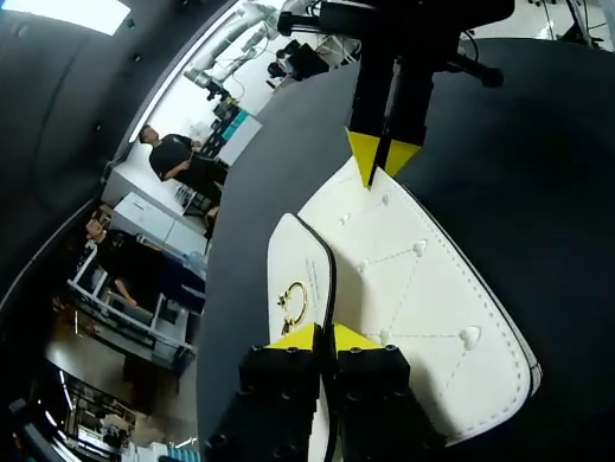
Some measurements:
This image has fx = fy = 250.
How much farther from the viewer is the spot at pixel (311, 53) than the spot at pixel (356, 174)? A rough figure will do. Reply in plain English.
Relative to the camera, the spot at pixel (311, 53) is deeper than the spot at pixel (356, 174) by 342 centimetres.

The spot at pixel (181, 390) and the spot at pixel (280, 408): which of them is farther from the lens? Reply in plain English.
Of the spot at pixel (181, 390) and the spot at pixel (280, 408), the more distant from the viewpoint is the spot at pixel (181, 390).

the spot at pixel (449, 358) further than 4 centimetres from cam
yes

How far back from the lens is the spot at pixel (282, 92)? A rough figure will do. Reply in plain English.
In camera coordinates, the spot at pixel (282, 92) has a depth of 178 centimetres.

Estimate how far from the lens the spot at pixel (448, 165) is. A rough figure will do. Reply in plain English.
The range from the camera to the spot at pixel (448, 165) is 18 centimetres.

